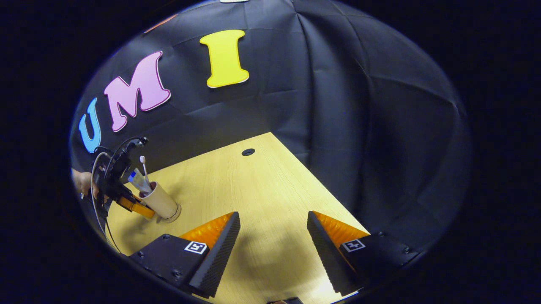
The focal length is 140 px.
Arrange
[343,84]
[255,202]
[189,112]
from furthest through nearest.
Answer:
[189,112]
[343,84]
[255,202]

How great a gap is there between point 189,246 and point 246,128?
0.571 metres

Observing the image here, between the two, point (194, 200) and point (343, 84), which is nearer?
point (194, 200)

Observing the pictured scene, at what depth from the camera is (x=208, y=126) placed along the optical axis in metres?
0.519

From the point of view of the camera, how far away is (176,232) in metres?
0.230

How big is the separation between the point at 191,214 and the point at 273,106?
54.6cm

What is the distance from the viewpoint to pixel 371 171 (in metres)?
0.438

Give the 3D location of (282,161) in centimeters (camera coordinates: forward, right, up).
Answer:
(41.9, 3.7, -1.9)

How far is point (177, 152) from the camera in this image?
533mm

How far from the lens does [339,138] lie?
50.8 centimetres

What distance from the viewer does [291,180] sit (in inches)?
13.31

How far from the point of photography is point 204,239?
8.1 cm

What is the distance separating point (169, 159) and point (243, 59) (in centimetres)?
60.9

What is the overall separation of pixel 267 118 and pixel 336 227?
1.840ft

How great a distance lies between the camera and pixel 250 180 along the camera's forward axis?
369 mm

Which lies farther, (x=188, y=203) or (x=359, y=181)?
(x=359, y=181)

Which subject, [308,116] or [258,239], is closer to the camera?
[258,239]

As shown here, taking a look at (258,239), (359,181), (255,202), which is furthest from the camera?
(359,181)

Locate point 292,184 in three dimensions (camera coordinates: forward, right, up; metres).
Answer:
(0.323, 0.053, -0.079)

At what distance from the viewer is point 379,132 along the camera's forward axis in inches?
14.10

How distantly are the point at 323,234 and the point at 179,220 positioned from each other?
0.363 m

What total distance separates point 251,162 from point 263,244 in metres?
0.301

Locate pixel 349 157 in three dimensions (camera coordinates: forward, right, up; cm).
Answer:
(51.5, 33.5, -0.7)
